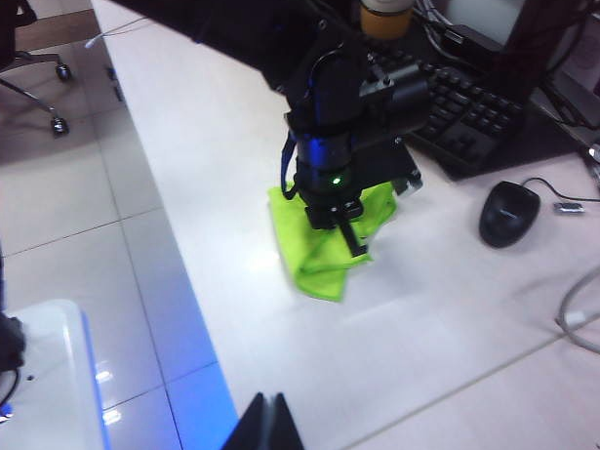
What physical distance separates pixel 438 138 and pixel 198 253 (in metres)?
0.356

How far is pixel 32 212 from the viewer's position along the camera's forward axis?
1.584 metres

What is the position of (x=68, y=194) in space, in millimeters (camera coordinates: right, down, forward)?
(-836, -109, 1633)

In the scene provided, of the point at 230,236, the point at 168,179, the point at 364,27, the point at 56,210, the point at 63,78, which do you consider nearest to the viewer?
the point at 230,236

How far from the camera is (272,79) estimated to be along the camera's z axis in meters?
0.306

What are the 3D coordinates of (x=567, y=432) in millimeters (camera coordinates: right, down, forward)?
(251, 195, 410)

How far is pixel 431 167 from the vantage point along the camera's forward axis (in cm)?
62.9

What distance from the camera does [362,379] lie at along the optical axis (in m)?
0.442

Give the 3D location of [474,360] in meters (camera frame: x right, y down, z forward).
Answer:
(0.180, 0.140, 0.454)

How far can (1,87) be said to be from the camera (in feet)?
6.665

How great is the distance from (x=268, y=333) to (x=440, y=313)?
19.0 cm

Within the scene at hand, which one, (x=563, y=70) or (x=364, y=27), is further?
(x=364, y=27)

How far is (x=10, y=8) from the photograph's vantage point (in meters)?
1.535

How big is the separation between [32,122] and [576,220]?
202.1 centimetres

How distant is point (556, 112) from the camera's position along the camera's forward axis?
654 millimetres

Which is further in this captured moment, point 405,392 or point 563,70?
point 563,70

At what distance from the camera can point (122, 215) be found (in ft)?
5.155

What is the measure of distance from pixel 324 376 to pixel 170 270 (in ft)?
3.488

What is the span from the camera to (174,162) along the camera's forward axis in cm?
63.3

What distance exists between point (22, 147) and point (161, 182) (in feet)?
4.953

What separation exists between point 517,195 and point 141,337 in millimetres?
1079

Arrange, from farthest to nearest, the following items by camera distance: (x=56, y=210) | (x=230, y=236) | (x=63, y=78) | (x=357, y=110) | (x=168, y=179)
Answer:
1. (x=63, y=78)
2. (x=56, y=210)
3. (x=168, y=179)
4. (x=230, y=236)
5. (x=357, y=110)

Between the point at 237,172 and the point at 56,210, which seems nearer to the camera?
the point at 237,172
